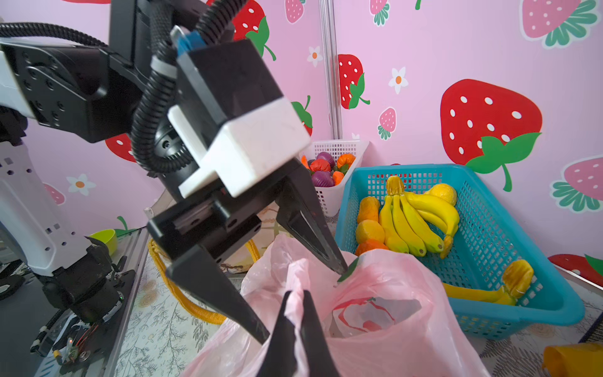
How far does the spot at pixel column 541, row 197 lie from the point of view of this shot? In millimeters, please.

372mm

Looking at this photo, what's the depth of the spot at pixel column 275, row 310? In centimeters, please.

17.7cm

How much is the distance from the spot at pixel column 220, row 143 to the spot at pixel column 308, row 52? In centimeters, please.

78.8cm

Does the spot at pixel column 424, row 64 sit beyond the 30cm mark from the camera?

yep

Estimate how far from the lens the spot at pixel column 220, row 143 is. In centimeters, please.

7.0cm

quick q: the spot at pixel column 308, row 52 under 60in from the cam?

yep

